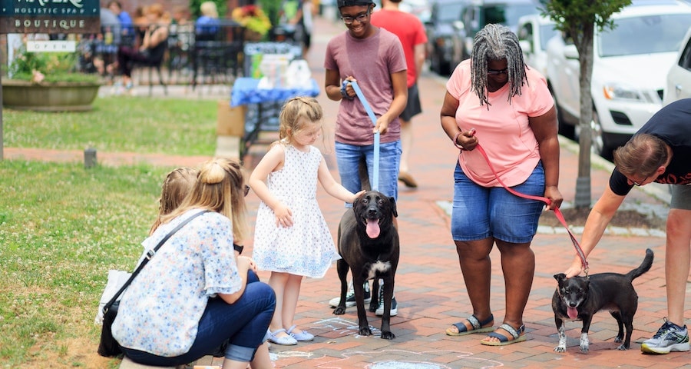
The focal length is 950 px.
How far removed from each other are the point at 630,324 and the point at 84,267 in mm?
3421

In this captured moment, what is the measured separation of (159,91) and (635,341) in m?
15.0

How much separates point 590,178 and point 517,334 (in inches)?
186

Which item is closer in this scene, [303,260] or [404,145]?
[303,260]

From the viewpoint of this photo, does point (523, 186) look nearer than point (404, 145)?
Yes

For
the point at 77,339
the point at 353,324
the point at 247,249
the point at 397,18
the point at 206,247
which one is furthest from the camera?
the point at 397,18

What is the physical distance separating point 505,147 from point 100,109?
10810mm

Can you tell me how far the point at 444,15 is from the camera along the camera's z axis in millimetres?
27297

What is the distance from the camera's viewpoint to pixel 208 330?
14.1 ft

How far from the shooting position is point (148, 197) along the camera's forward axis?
8844 mm

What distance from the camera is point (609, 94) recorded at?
11.2m

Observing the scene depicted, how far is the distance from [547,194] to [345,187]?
4.84 ft

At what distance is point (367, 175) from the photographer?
249 inches

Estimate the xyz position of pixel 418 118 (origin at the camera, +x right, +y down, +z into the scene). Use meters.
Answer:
(1.29, -1.15, 16.67)

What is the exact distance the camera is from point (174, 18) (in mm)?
24578

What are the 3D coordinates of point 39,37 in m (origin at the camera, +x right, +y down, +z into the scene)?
(-4.44, -2.13, 13.78)

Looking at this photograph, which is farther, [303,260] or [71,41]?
[71,41]

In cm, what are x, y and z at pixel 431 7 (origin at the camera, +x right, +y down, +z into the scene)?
(279, -576, 3094)

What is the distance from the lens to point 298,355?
5250mm

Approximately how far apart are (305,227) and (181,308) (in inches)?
55.0

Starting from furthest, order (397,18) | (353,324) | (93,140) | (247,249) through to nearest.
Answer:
(93,140), (397,18), (247,249), (353,324)

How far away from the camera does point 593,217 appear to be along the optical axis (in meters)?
5.42

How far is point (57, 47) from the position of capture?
1095 centimetres
